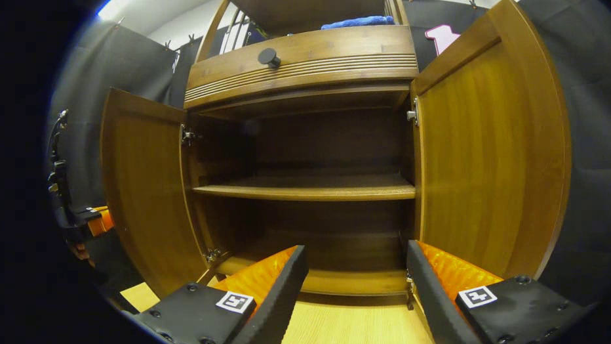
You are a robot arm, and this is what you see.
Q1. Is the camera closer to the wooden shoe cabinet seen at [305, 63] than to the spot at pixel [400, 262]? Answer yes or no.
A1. Yes

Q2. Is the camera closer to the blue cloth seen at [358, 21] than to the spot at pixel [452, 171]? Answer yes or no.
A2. No

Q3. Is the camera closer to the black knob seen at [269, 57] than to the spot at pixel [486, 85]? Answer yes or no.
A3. No

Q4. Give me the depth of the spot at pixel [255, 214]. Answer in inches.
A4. 33.7 inches

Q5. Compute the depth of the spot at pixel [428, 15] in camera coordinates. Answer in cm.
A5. 64.0 centimetres

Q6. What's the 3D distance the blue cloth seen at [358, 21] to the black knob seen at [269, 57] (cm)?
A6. 24.7 centimetres

